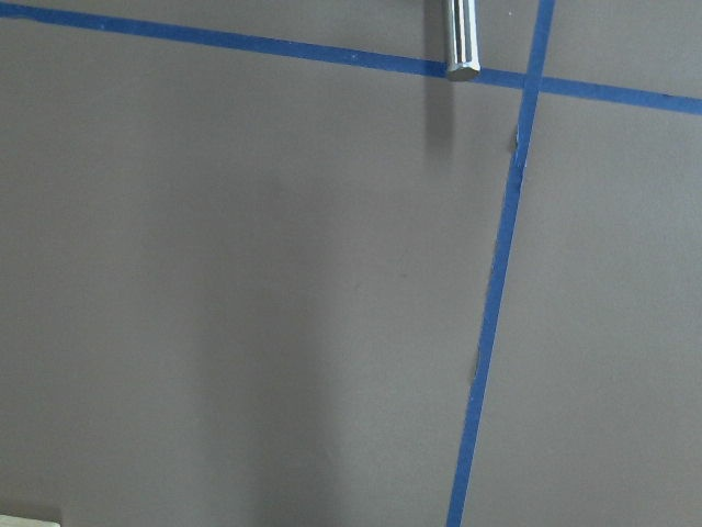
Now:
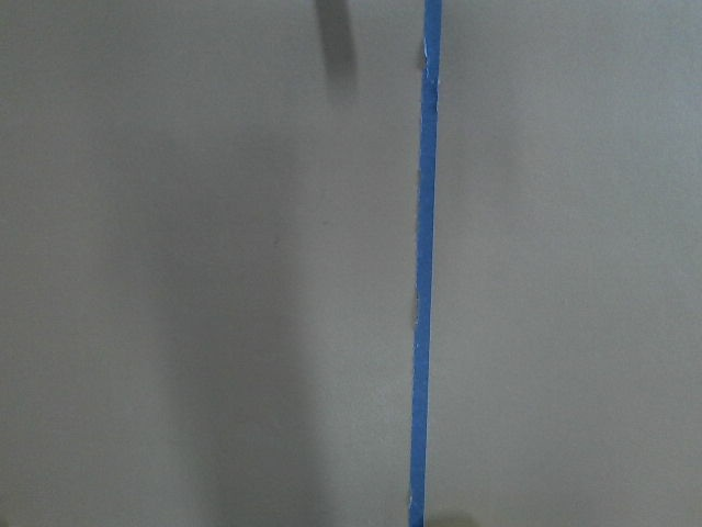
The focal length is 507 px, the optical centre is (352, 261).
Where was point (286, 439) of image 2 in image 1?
[337, 469]
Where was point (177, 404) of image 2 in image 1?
[241, 422]
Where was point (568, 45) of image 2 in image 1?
[646, 149]
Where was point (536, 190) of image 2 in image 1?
[600, 273]
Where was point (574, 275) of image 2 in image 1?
[624, 354]
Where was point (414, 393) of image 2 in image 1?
[462, 443]
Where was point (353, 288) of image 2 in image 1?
[421, 338]
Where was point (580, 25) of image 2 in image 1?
[659, 133]
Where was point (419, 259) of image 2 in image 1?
[485, 321]
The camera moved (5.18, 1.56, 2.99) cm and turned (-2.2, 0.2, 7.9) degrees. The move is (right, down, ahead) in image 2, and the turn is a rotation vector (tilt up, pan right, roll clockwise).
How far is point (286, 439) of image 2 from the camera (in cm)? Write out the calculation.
Same point in image 1: (337, 469)
Lens distortion: small
Without the rotation = (337, 469) rotated by (2.2, -0.2, -7.9) degrees = (362, 447)
Shift in x = 362 − 286 = 76 px
Pixels from centre = 362 − 352 = 10 px
Depth = (focal length × move right − pixels from centre × move ahead) / shift = (507 × 5.18 − 10 × 2.99) / 76 = (2626.26 − 29.9) / 76 = 2596.36 / 76 = 34.2 cm
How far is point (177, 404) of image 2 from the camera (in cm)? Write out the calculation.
Same point in image 1: (241, 422)
Lens distortion: small
Without the rotation = (241, 422) rotated by (2.2, -0.2, -7.9) degrees = (262, 415)
Shift in x = 262 − 177 = 85 px
Pixels from centre = 262 − 352 = -90 px
Depth = (focal length × move right − pixels from centre × move ahead) / shift = (507 × 5.18 − (-90) × 2.99) / 85 = (2626.26 − (-269.1)) / 85 = 2895.36 / 85 = 34.1 cm
